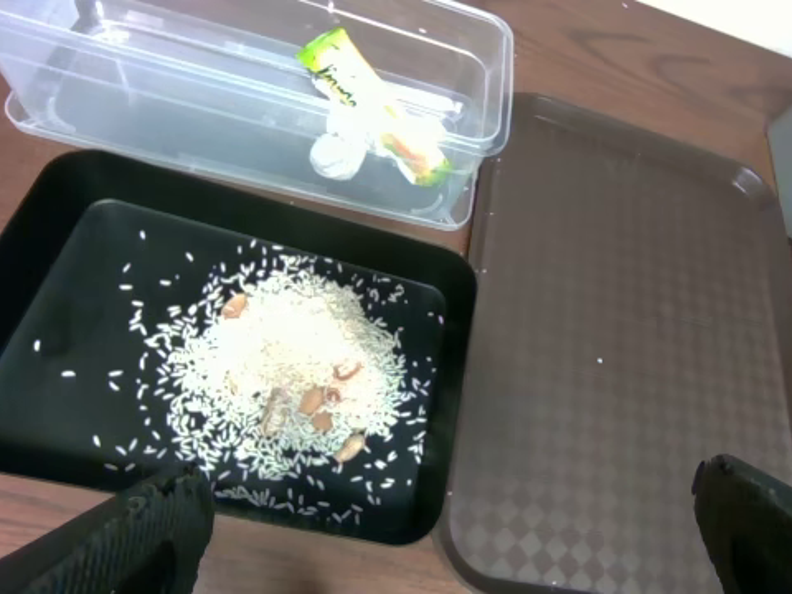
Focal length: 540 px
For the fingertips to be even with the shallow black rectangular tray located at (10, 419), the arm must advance 6.2in.
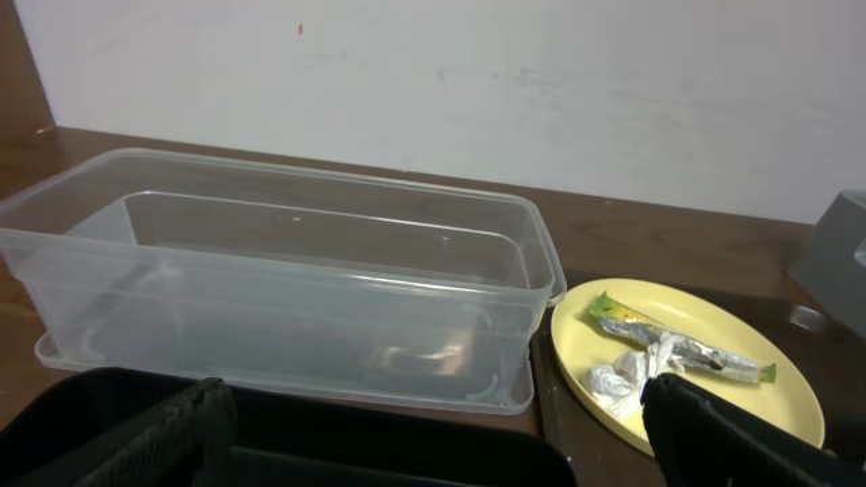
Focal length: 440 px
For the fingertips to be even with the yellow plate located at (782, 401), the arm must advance 6.3in.
